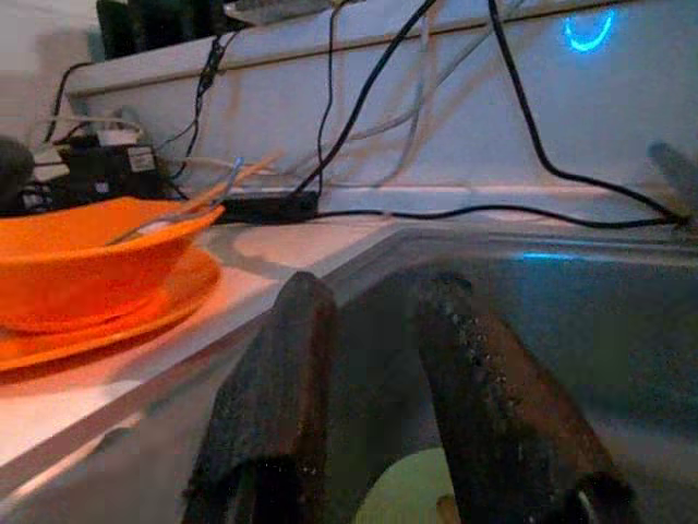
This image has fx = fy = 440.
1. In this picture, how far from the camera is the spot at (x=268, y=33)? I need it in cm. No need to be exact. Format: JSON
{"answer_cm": 52}
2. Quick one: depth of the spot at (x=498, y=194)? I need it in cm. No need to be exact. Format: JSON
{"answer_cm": 47}
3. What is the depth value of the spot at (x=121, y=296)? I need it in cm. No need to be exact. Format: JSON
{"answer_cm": 26}
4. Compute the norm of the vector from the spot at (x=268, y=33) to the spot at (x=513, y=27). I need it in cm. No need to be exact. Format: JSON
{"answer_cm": 28}
